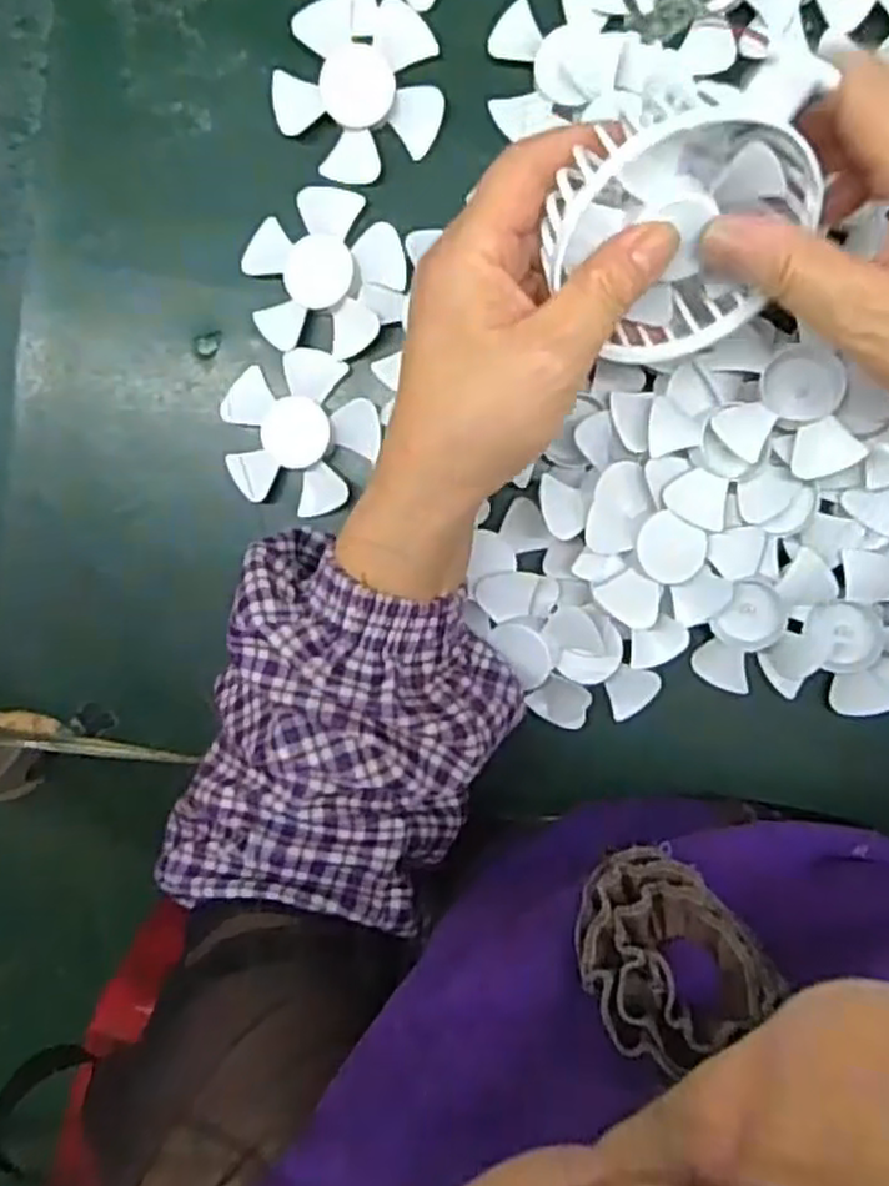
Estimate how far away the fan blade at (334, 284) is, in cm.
40.6
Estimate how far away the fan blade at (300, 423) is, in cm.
41.6
